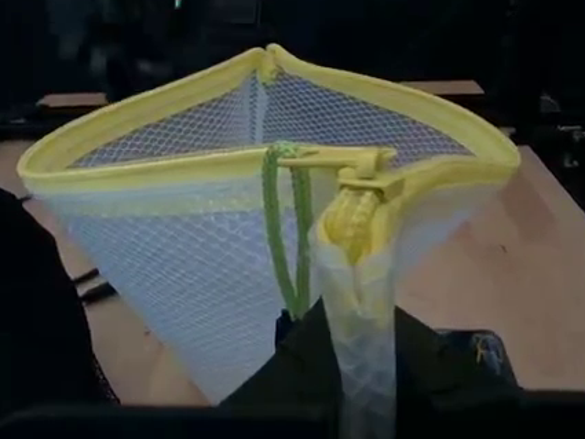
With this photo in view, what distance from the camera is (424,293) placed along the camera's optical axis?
0.359 m

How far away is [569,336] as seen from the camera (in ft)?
1.033

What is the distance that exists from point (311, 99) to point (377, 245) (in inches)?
5.83

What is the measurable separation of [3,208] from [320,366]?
243 mm

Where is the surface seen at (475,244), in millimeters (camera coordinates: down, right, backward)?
(23, 169, -407)

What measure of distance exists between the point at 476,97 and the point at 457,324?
452 mm

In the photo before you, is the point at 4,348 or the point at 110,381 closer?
the point at 4,348

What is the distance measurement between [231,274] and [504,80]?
22.70 inches

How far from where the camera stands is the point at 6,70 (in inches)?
51.06

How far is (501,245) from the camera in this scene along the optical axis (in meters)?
0.403

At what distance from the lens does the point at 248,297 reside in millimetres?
159

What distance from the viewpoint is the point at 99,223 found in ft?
0.513

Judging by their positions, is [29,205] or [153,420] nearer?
[153,420]

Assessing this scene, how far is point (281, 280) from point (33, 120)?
0.665 m

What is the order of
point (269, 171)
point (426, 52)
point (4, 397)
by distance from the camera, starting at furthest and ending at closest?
point (426, 52)
point (4, 397)
point (269, 171)

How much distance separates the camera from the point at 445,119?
189 millimetres

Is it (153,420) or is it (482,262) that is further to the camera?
(482,262)

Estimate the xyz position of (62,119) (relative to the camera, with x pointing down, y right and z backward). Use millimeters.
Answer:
(-149, -342, -669)

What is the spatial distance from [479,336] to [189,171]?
0.258 meters

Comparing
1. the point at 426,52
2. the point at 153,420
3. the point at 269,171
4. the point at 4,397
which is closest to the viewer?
the point at 153,420

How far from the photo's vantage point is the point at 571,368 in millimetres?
293

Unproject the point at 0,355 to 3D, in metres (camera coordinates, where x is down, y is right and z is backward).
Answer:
(0.071, -0.152, -0.230)

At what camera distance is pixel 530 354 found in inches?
12.00
